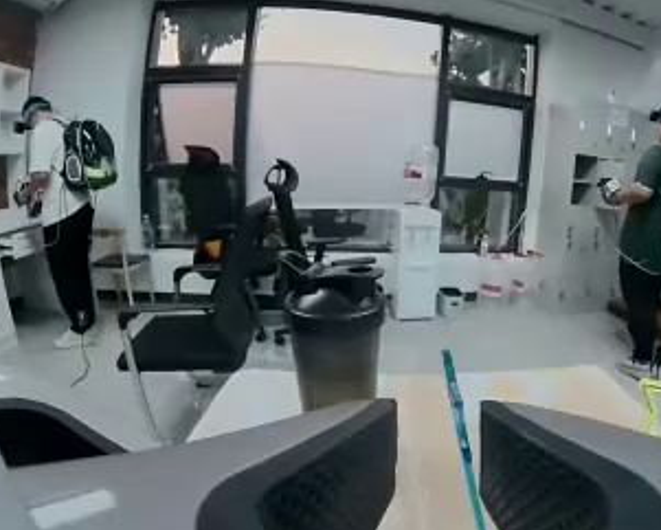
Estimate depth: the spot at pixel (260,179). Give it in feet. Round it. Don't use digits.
Ten feet.

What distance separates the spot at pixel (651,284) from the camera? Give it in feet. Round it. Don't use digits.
Four feet.

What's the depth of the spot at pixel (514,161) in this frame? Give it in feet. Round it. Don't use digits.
Nine feet.

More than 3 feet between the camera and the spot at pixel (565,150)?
Yes.

